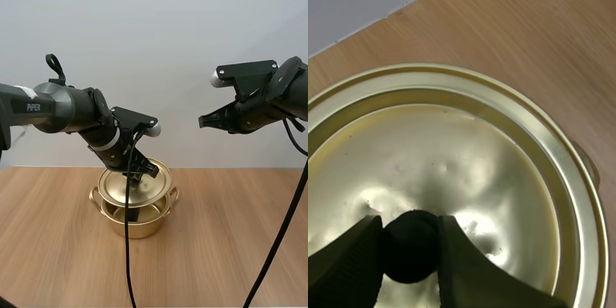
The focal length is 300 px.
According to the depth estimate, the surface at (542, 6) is 32 cm from the camera.
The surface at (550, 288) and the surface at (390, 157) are 10 cm apart.
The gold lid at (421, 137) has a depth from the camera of 15 cm.
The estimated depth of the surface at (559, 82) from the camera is 30 cm.
